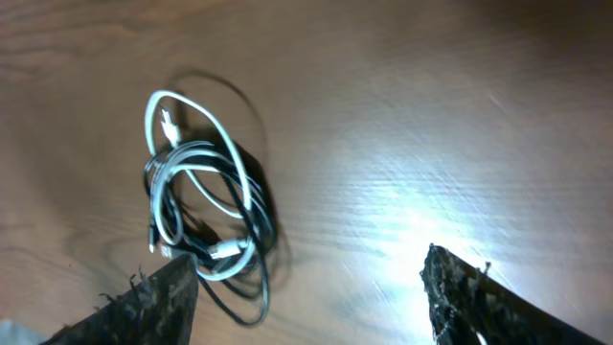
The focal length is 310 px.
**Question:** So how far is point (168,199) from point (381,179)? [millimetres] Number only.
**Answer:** 179

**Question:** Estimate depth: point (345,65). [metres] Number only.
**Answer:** 0.17

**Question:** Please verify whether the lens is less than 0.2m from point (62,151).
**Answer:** No

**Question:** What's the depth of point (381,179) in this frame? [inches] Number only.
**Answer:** 7

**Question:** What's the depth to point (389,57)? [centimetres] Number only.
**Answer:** 16

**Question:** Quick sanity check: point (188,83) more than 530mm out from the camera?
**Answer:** No

